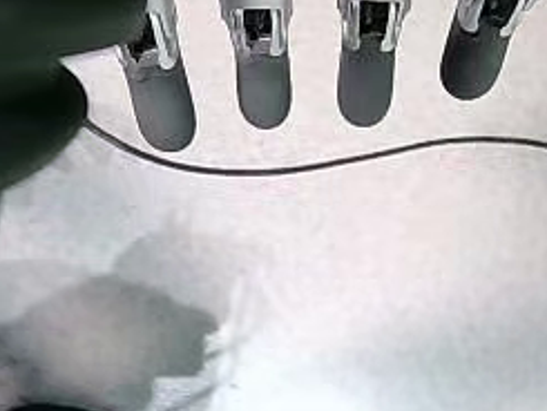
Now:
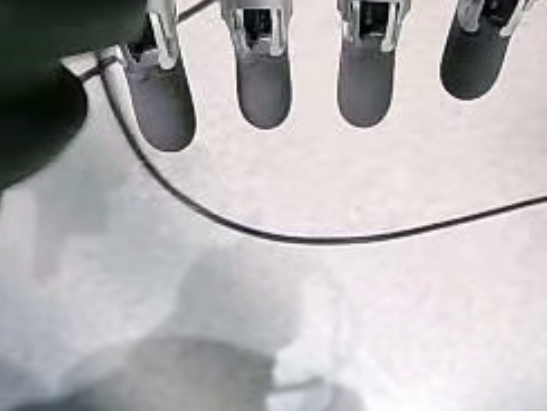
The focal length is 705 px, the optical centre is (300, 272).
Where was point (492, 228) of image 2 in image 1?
[387, 167]
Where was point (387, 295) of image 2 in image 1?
[284, 225]
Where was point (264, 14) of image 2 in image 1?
on the gripper
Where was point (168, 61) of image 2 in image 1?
on the gripper
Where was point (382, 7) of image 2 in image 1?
on the gripper
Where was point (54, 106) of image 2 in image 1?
on the gripper
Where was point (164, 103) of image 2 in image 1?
on the gripper
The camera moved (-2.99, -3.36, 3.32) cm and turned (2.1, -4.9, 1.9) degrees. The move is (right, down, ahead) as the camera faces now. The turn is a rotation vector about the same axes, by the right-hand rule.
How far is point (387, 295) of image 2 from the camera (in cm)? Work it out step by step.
Same point in image 1: (284, 225)
Lens distortion: small
Without the rotation = (284, 225) rotated by (-2.1, 4.9, -1.9) degrees = (343, 250)
Parallax in y = 250 - 295 = -45 px
Pixels from centre = 250 - 272 = -22 px
Depth = (focal length · move down - pixels from centre · move ahead) / parallax = (705 · (-3.36) - (-22) · 3.32) / (-45) = (-2368.8 - (-73.04)) / (-45) = -2295.76 / (-45) = 51.0 cm
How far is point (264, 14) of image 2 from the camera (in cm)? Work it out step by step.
Same point in image 1: it moves with the camera, so can't triangulate
Depth by eye ≈ 15.5 cm
